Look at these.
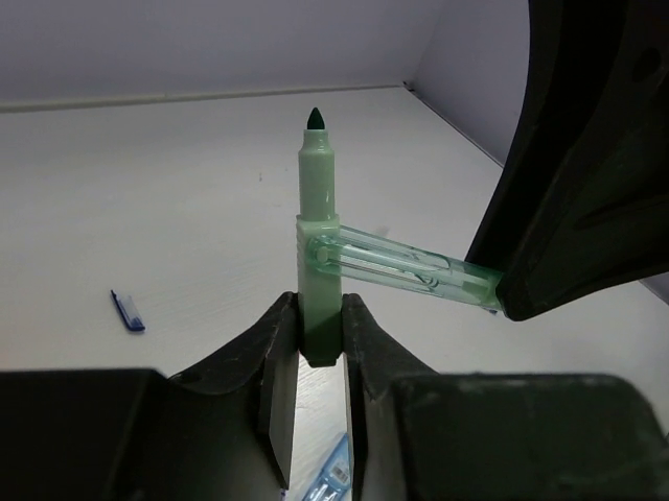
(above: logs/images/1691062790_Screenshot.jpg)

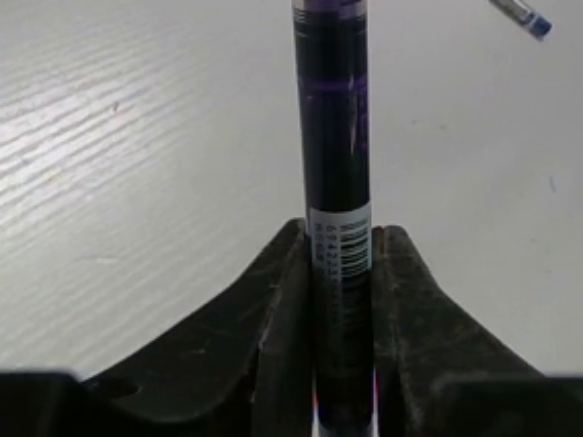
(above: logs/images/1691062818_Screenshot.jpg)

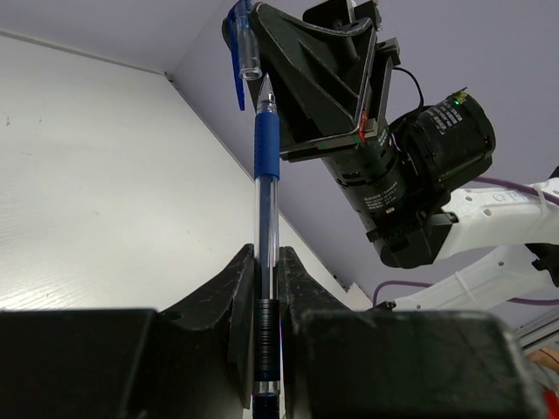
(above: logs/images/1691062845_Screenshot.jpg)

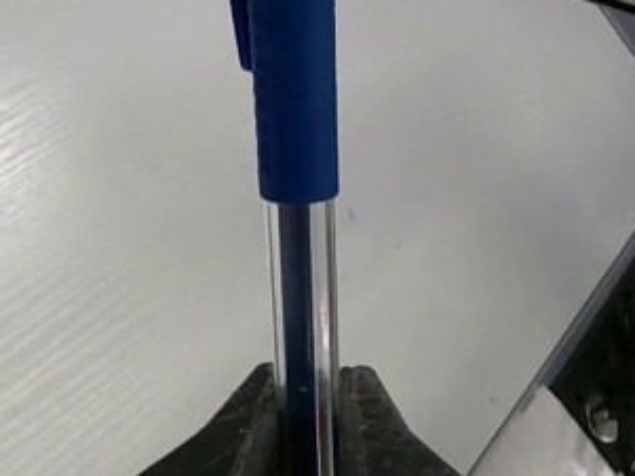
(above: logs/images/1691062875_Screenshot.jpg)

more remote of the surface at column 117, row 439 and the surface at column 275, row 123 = The surface at column 117, row 439
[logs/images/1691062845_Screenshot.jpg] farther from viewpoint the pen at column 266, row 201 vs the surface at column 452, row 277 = The surface at column 452, row 277
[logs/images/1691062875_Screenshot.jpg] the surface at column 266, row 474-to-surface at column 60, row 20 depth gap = 29.3 cm
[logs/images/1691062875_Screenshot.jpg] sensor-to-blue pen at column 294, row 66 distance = 10.0 cm
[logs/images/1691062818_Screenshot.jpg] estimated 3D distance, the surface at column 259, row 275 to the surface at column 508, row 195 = 26.7 cm
